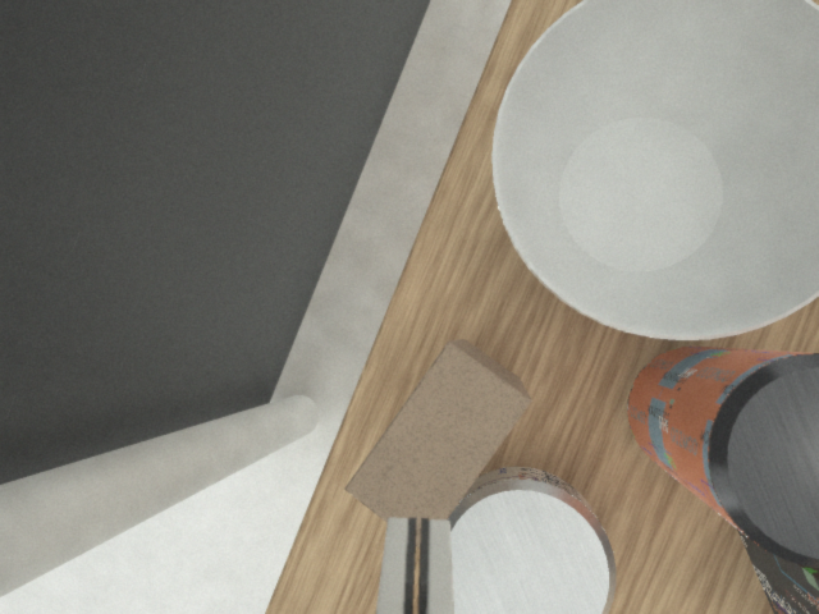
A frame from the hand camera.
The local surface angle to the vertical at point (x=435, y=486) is 90°.
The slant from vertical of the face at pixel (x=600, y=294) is 35°.
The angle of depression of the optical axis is 81°.
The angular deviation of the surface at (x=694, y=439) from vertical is 0°.
